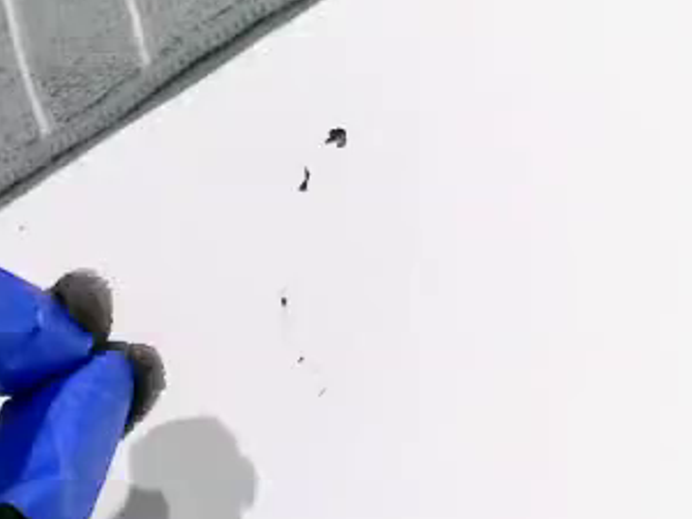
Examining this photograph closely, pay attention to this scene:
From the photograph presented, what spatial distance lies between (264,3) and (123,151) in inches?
1.44

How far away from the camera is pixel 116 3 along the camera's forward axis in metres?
0.199

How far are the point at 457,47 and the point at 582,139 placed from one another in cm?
2.6

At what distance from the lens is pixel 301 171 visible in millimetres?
166

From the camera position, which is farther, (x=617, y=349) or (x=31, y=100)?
(x=31, y=100)

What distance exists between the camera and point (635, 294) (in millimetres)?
136

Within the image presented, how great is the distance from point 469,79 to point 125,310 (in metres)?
0.067

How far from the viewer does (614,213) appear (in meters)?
0.140

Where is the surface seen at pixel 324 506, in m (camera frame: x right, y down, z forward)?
(-0.003, 0.034, 0.145)

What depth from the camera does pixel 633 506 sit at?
0.419 feet

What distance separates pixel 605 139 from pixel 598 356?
1.15 inches

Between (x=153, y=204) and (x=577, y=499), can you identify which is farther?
(x=153, y=204)

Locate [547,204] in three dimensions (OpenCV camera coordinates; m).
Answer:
(0.027, -0.007, 0.145)

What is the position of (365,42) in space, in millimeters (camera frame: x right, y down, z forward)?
(3, -35, 168)

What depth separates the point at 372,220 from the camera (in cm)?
15.7

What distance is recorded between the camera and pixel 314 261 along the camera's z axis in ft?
0.523

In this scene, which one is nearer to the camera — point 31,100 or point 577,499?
point 577,499

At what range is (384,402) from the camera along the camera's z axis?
14.6 cm

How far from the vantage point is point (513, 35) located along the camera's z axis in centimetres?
15.5

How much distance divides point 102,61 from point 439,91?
7.2 centimetres

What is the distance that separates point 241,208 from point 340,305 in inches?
1.05
